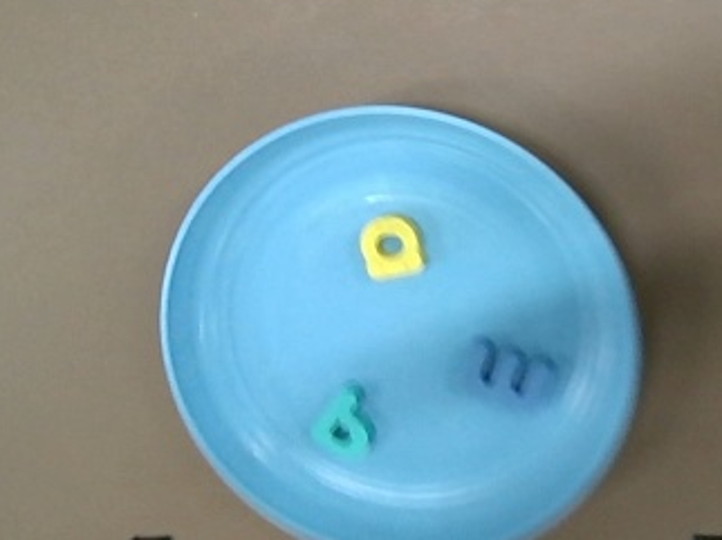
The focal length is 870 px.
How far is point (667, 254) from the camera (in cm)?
36.0
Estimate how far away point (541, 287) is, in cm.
35.9
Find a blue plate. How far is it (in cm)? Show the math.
Position in the image: (487, 361)
Edge pixels: (162, 337), (640, 337)
Span in the image = 640 − 162 = 478 px
True span ≈ 19.8 cm
Distance = focal length × true span ÷ span in the image = 870 × 19.8 ÷ 478 = 36.0 cm
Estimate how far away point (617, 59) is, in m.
0.344
